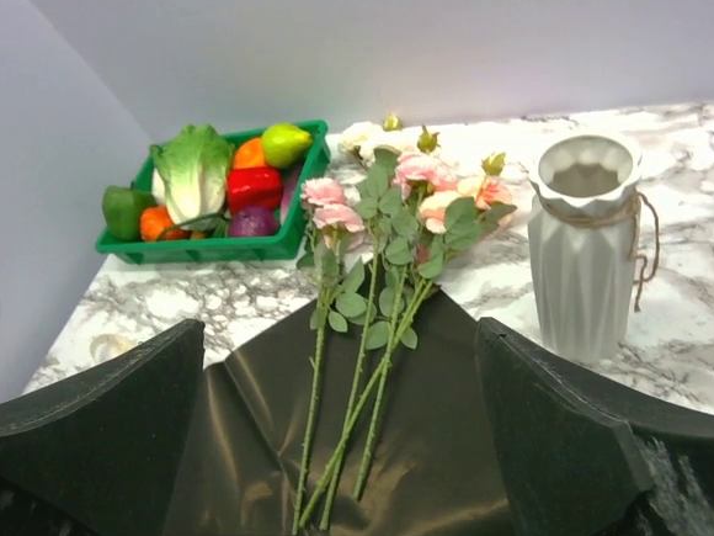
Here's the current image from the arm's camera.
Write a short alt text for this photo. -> Long-stemmed pink, peach and white flowers lie on a table between a green basket of vegetables and a white vase.
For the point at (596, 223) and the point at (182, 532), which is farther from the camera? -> The point at (182, 532).
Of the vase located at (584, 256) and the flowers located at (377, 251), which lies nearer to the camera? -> The vase.
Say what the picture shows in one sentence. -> A gripper's dark fingers frame a marble-patterned tabletop holding loose long-stemmed flowers, a white vase with twine around it, and a green basket of vegetables.
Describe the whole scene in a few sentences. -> Several long-stemmed flowers in pink, peach and white lie across a marble-patterned surface and a dark sheet. To their left is a green basket filled with colorful produce, and to their right stands a white ribbed vase with twine tied around its neck. Two dark gripper fingers reach in from the bottom corners, and a plain pale wall is behind everything.
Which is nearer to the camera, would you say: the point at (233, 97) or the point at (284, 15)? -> The point at (284, 15).
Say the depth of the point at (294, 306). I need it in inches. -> 25.8 inches.
